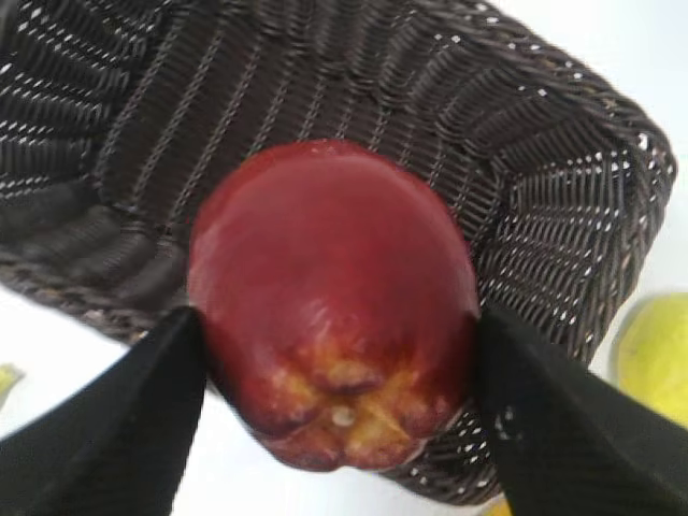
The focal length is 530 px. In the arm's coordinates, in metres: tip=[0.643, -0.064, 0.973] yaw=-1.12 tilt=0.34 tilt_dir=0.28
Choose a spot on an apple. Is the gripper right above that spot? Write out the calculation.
Apple: at (333, 290)
Going straight down, the gripper lands at: (341, 349)
Error right in the picture ≈ -0.003 m
Error up in the picture ≈ 0.018 m
Picture right, in the arm's axes = (cos(yaw), sin(yaw)) = (cos(-1.12), sin(-1.12)) = (0.436, -0.900)
Picture up, in the arm's axes = (-sin(yaw), cos(yaw)) = (0.900, 0.436)
Move = error right × picture right + error up × picture up = -0.003 × (0.436, -0.900) + 0.018 × (0.900, 0.436) = (0.015, 0.011) m
Target = tip + move = (0.643, -0.064) + (0.015, 0.011) = (0.658, -0.053) m
Distance to move = √(0.015² + 0.011²) = 0.019 m
Lined up (within 0.02 m)? 0.019 < 0.02, so yes
